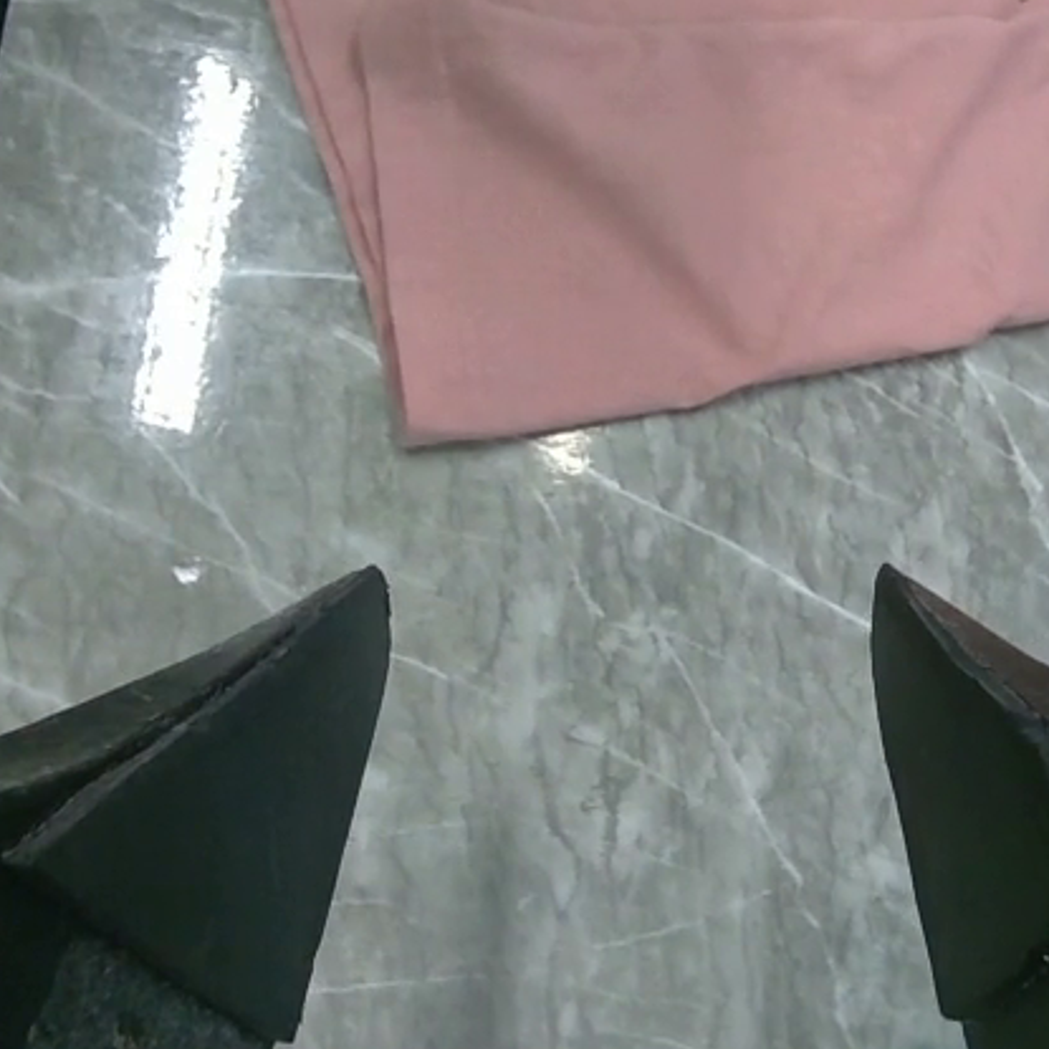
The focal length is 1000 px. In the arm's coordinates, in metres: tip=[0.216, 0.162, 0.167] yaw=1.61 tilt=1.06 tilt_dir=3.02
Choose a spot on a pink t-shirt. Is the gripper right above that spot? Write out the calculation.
Pink t-shirt: at (676, 140)
Where the gripper would land: (502, 618)
Gap right in the image ≈ 0.052 m
Gap up in the image ≈ 0.160 m
Image right, in the arm's axes = (cos(yaw), sin(yaw)) = (cos(1.61), sin(1.61)) = (-0.039, 0.999)
Image up, in the arm's axes = (-sin(yaw), cos(yaw)) = (-0.999, -0.039)
Move = gap right × image right + gap up × image up = 0.052 × (-0.039, 0.999) + 0.160 × (-0.999, -0.039) = (-0.162, 0.046) m
Target = tip + move = (0.216, 0.162) + (-0.162, 0.046) = (0.054, 0.208) m
Distance to move = √((-0.162)² + 0.046²) = 0.168 m
Lined up (within 0.02 m)? 0.168 ≥ 0.02, so no
